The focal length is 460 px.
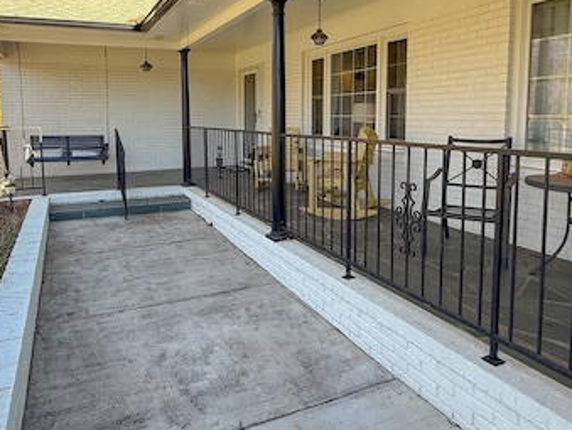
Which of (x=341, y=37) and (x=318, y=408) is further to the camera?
(x=341, y=37)

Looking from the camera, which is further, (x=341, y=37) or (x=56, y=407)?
(x=341, y=37)

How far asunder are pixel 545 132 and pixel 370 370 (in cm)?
244

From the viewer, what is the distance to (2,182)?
692cm

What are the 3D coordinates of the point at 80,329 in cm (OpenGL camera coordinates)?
(-134, -72, -305)

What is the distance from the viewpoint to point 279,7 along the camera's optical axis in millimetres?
3707

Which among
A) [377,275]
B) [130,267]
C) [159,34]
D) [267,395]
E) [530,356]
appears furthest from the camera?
[159,34]

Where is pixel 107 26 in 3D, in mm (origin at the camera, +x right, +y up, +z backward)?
(-2423, 2567, -5802)

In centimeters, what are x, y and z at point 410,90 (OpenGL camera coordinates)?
(131, 134, -472)

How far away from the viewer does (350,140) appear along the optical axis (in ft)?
9.18

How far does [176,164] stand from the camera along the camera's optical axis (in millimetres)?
9084

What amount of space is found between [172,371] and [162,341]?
345 millimetres

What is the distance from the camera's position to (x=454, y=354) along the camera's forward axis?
2174 mm

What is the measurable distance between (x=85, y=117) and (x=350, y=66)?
5.05 m

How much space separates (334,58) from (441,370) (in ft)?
15.6

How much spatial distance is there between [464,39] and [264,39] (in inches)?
162

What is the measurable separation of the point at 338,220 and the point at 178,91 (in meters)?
5.34

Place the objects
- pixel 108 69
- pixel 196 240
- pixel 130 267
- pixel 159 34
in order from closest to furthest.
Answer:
pixel 130 267 < pixel 196 240 < pixel 159 34 < pixel 108 69

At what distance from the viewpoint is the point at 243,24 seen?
19.7ft

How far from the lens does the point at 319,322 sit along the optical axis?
125 inches

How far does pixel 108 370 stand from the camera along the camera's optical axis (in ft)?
8.57

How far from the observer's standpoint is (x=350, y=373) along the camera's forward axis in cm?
260

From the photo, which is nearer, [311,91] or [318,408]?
[318,408]
